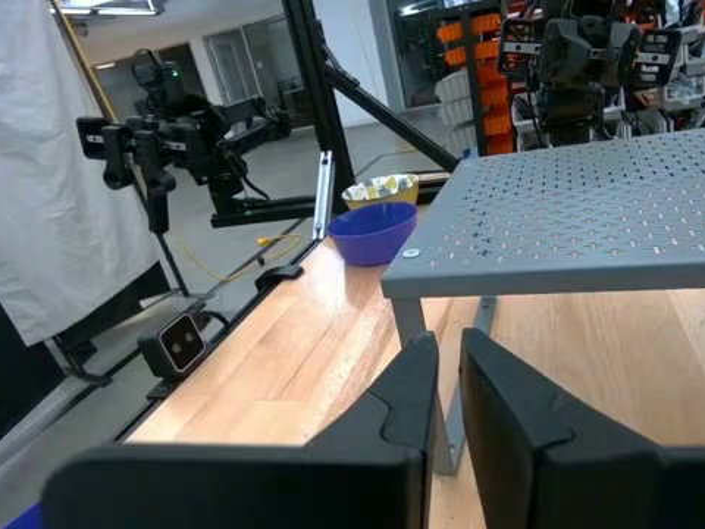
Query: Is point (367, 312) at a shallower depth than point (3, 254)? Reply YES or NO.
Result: YES
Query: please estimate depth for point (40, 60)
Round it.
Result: approximately 217 centimetres
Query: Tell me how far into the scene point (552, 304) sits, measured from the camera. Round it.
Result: approximately 41 centimetres
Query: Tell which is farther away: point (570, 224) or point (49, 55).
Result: point (49, 55)
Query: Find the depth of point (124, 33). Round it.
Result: approximately 369 centimetres
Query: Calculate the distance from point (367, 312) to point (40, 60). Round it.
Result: approximately 234 centimetres
